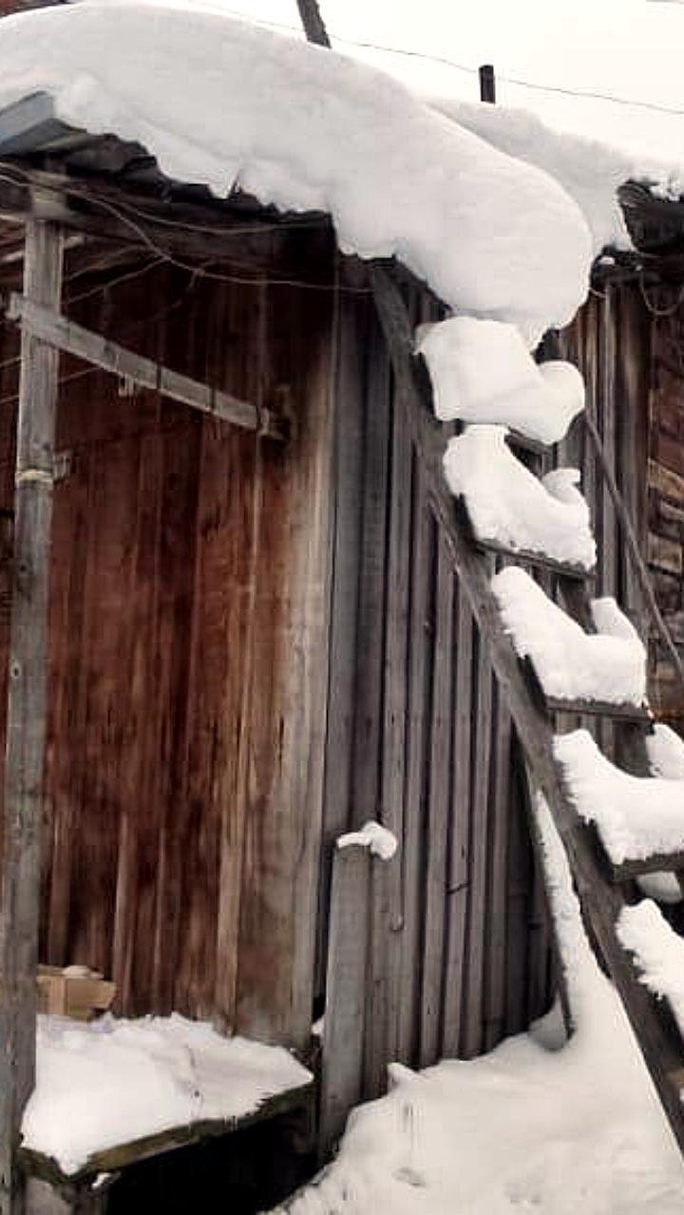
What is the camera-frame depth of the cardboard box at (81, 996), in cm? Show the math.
Edge pixels: (36, 993), (116, 993)
Real span parallel to the image plane ≈ 34.7 cm
Apparent span = 116 − 36 = 80 px
Focal length ≈ 1270 px
Depth = focal length × real span / apparent span = 1270 × 34.7 / 80 = 550.9 cm
